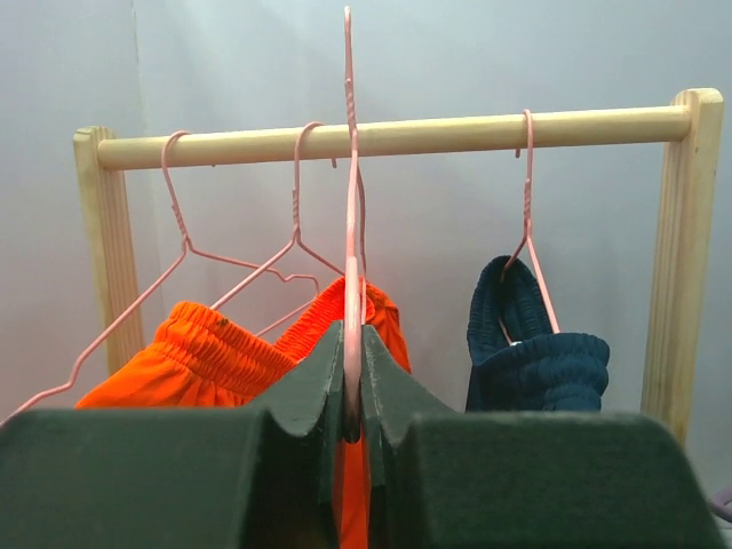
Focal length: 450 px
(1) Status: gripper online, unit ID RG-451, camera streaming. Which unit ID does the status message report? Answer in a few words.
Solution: Unit ID RG-451
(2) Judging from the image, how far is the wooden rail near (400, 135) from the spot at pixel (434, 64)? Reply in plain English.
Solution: It's about 27.1 cm.
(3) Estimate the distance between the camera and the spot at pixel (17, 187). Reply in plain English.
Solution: 47.4 cm from the camera.
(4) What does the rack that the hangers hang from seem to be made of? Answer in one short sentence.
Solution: It seems to be made of pale wood.
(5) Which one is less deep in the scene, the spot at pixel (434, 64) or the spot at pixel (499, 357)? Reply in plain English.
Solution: The spot at pixel (499, 357), it seems.
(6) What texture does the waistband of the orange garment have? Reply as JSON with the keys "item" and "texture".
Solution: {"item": "orange garment waistband", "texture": "gathered and ruffled"}
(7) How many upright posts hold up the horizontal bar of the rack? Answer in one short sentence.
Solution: There are two upright posts.
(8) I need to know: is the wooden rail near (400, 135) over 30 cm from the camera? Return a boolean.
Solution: True
